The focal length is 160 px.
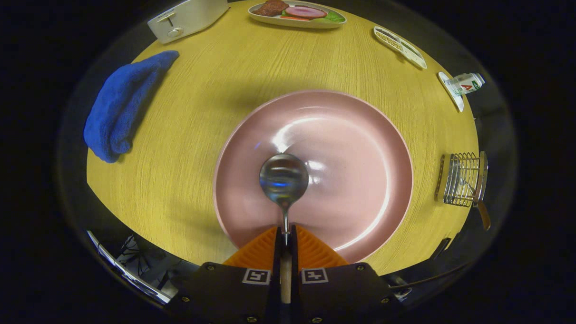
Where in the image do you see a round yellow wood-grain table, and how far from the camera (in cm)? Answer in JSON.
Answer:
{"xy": [209, 90], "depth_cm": 15.7}

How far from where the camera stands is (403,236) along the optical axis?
17.4 cm

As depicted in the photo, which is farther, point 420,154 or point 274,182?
point 420,154

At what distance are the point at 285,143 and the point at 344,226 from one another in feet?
0.407

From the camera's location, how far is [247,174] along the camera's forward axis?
14.5 cm

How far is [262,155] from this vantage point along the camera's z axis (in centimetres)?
14.8

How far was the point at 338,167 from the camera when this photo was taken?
15.8 centimetres

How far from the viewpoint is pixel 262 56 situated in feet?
0.546

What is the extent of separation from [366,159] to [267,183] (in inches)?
4.42

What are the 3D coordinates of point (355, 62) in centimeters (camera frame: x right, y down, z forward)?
(10.5, -18.2, 18.0)

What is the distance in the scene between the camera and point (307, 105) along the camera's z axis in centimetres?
14.4

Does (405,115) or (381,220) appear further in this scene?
(405,115)

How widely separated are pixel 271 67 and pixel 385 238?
28.1 cm

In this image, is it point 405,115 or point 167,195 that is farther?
point 405,115

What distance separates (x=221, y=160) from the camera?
0.125 meters

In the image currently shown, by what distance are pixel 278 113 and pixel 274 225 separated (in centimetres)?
12.7

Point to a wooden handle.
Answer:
[483, 216]

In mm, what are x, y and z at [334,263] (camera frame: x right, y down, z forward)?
(29, 72, 75)

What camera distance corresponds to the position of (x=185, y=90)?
0.155 metres
